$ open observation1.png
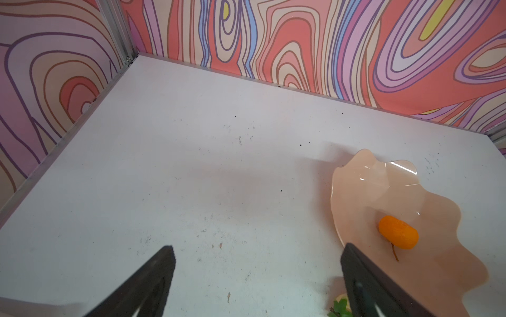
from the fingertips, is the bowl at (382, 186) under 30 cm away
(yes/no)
No
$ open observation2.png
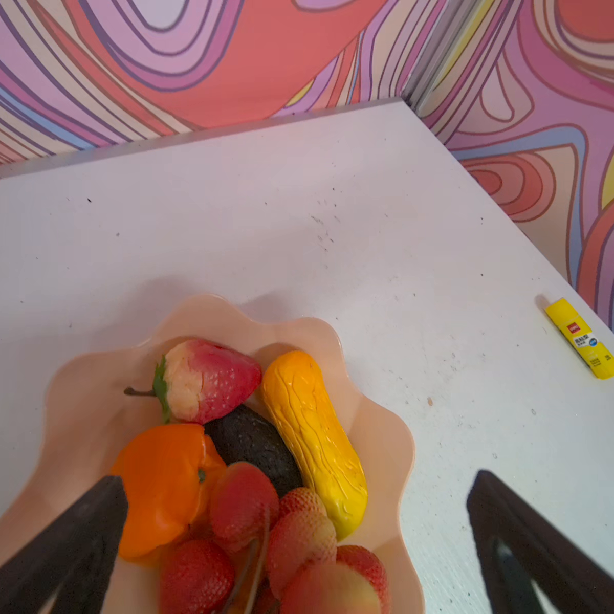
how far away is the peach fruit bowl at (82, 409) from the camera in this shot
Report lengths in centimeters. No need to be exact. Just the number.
22
